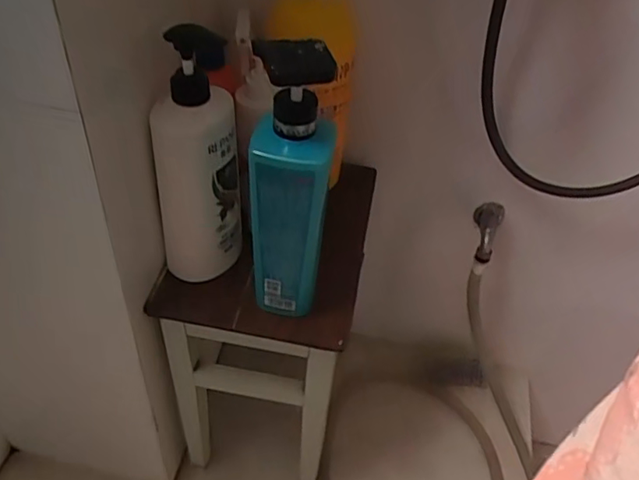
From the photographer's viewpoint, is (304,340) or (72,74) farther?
(304,340)

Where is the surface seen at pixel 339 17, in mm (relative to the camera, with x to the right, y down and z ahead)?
(27, -303, 773)

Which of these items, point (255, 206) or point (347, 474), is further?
point (347, 474)

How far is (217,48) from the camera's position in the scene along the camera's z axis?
55.5cm

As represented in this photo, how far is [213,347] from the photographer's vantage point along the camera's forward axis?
0.70 meters

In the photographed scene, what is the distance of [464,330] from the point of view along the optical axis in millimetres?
1008

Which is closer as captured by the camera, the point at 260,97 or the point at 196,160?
the point at 196,160

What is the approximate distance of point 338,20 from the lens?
779 mm

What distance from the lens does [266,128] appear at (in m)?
0.50

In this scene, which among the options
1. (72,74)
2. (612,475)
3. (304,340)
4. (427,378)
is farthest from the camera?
(427,378)

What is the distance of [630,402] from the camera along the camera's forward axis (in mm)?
265

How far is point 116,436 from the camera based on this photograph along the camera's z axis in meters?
0.87

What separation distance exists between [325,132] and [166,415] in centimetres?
50.4

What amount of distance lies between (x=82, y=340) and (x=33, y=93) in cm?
42.8

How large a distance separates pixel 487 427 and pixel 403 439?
0.476 feet

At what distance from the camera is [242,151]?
0.70m

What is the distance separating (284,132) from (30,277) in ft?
1.31

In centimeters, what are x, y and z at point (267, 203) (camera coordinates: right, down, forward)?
(-4.6, -3.2, 50.9)

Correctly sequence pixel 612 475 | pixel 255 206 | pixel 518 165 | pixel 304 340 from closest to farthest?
pixel 612 475 → pixel 255 206 → pixel 304 340 → pixel 518 165

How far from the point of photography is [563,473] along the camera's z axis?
12.23 inches

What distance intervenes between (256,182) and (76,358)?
17.93 inches

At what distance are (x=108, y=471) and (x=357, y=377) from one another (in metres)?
0.42

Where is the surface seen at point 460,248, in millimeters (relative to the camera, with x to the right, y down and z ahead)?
(225, 14, 907)
